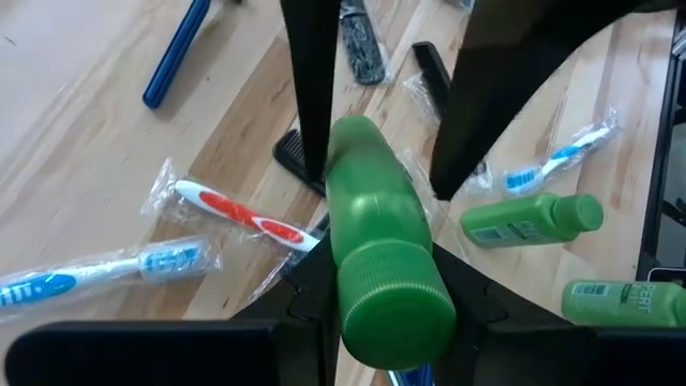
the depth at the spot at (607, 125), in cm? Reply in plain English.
Roughly 37.1 cm from the viewpoint.
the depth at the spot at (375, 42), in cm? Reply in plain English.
Roughly 29.2 cm from the viewpoint.
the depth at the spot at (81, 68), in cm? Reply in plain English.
Roughly 22.1 cm from the viewpoint.
